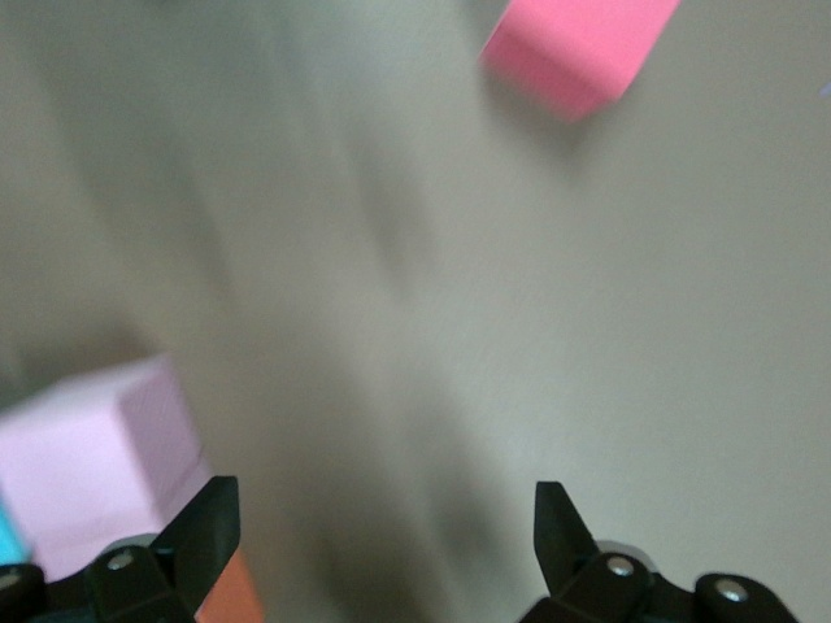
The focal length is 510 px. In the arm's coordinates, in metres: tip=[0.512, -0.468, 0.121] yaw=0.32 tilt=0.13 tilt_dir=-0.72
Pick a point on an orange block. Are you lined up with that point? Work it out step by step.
Orange block: pixel (231, 602)
Spot straight below the gripper: (386, 380)
Error right in the image ≈ -0.096 m
Error up in the image ≈ -0.126 m
Image right, in the arm's axes = (cos(yaw), sin(yaw)) = (cos(0.32), sin(0.32)) = (0.949, 0.315)
Image up, in the arm's axes = (-sin(yaw), cos(yaw)) = (-0.315, 0.949)
Move = error right × image right + error up × image up = -0.096 × (0.949, 0.315) + (-0.126) × (-0.315, 0.949) = (-0.051, -0.150) m
Goal = tip + move = (0.512, -0.468) + (-0.051, -0.150) = (0.461, -0.618) m
Distance to move = √((-0.051)² + (-0.150)²) = 0.158 m
Lined up (within 0.02 m)? 0.158 ≥ 0.02, so no
